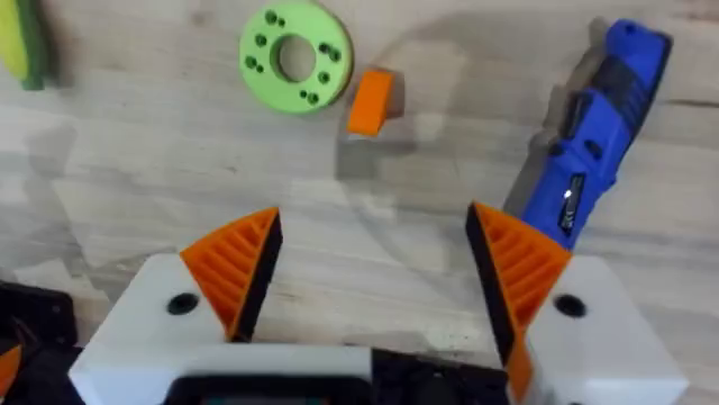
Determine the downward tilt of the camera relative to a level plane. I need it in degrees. 70
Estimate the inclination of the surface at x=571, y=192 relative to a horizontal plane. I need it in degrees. 9
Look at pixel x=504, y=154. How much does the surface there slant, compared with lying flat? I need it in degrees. 0
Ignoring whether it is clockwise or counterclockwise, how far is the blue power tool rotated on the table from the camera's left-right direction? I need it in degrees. 71
